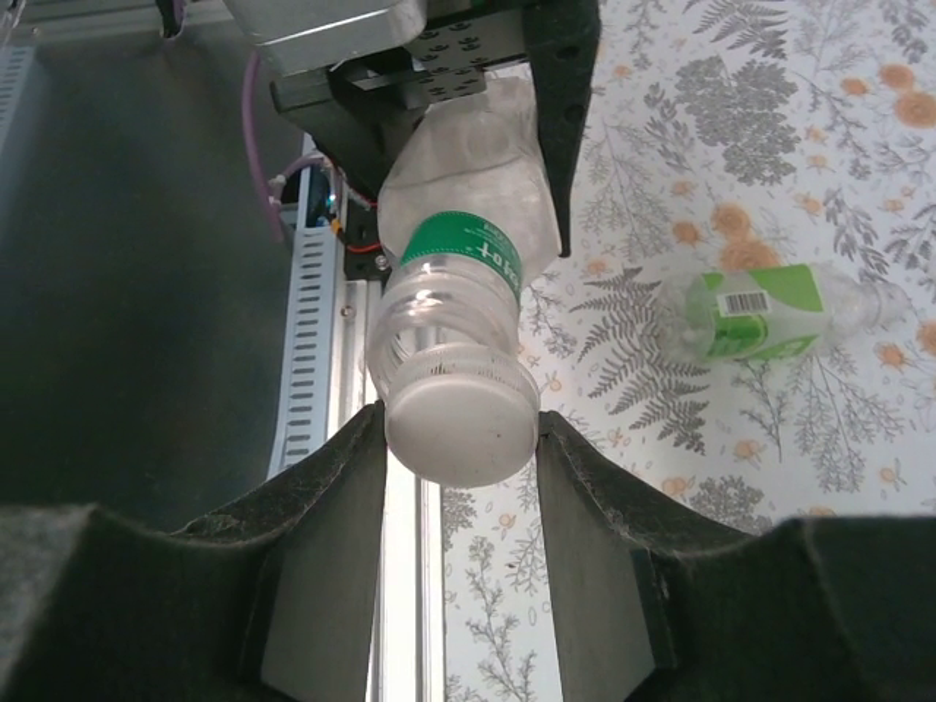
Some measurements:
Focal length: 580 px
A horizontal line sweeps down the photo from the top edge. Which of the green label located at (449, 233) or the white cap located at (462, 401) does it touch first? the green label
If this picture were rotated 90 degrees counterclockwise, which of the white cap located at (462, 401) or the green label located at (449, 233) would be further left? the green label
